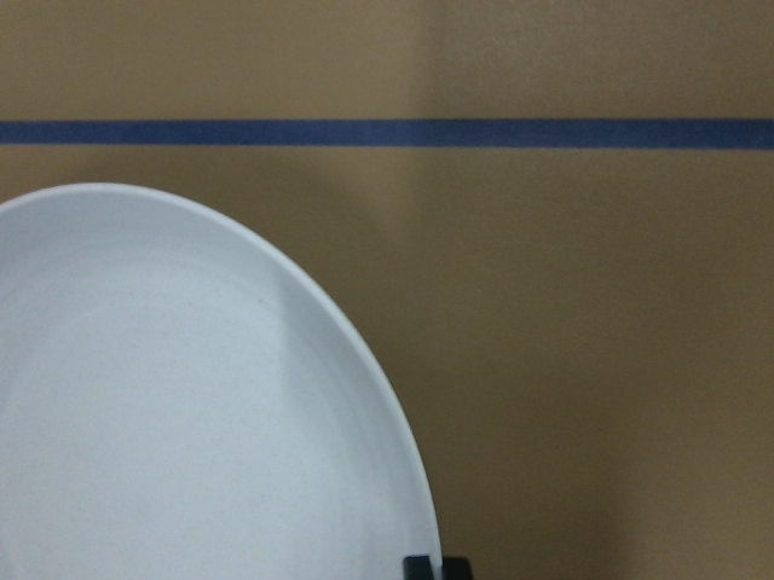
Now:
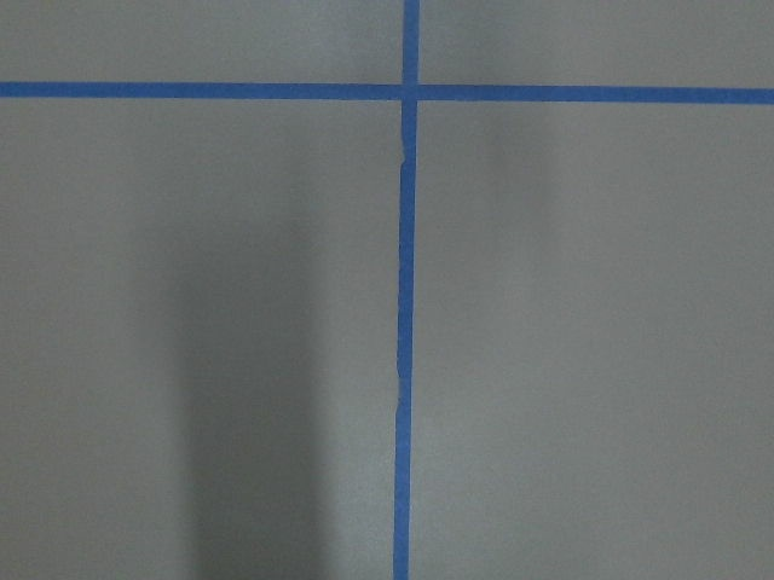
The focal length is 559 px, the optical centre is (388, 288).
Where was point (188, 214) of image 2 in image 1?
[475, 355]
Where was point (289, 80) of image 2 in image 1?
[686, 111]
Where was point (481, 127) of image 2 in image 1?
out of view
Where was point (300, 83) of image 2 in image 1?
[708, 118]
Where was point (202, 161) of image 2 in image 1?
[506, 261]
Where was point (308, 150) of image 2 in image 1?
[717, 247]
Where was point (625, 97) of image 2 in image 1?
out of view
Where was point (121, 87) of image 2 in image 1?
[369, 128]
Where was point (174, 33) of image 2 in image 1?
[467, 28]
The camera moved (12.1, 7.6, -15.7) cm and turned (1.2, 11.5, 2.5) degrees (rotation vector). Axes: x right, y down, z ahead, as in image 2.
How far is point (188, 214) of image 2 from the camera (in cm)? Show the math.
Same point in image 1: (475, 355)
Lens distortion: small
Without the rotation = (475, 355) rotated by (-1.2, -11.5, -2.5) degrees = (365, 365)
Parallax in x = 365 - 188 = 177 px
Pixels from centre = 365 - 388 = -23 px
Depth = (focal length * move right - pixels from centre * move ahead) / parallax = (559 * 12.1 - (-23) * (-15.7)) / 177 = (6763.9 - 361.1) / 177 = 6402.8 / 177 = 36.2 cm
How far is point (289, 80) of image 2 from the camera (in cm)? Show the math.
Same point in image 1: (686, 111)
Lens distortion: small
Without the rotation = (686, 111) rotated by (-1.2, -11.5, -2.5) degrees = (546, 128)
Parallax in x = 546 - 289 = 257 px
Pixels from centre = 546 - 388 = 158 px
Depth = (focal length * move right - pixels from centre * move ahead) / parallax = (559 * 12.1 - 158 * (-15.7)) / 257 = (6763.9 - (-2480.6)) / 257 = 9244.5 / 257 = 36.0 cm
